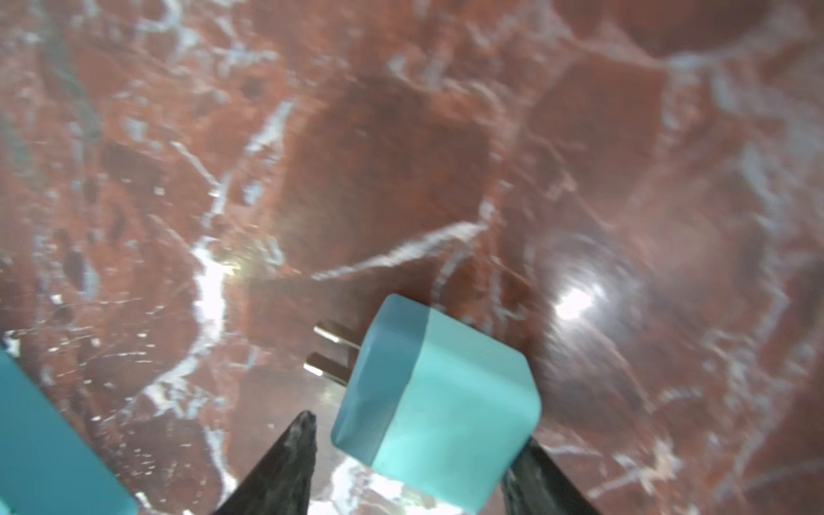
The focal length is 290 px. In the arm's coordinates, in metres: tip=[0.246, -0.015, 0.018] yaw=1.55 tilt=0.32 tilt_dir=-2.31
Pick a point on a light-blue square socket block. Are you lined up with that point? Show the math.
Light-blue square socket block: at (439, 413)
Spot straight below the gripper: (397, 425)
Gap right in the picture ≈ 0.014 m
Gap up in the picture ≈ 0.020 m
Picture right, in the arm's axes = (cos(yaw), sin(yaw)) = (cos(1.55), sin(1.55)) = (0.021, 1.000)
Picture up, in the arm's axes = (-sin(yaw), cos(yaw)) = (-1.000, 0.021)
Move = gap right × picture right + gap up × picture up = 0.014 × (0.021, 1.000) + 0.020 × (-1.000, 0.021) = (-0.020, 0.014) m
New position = tip + move = (0.246, -0.015) + (-0.020, 0.014) = (0.226, -0.001) m
Length of the move = √((-0.020)² + 0.014²) = 0.024 m
Lined up (within 0.02 m)? 0.024 ≥ 0.02, so no
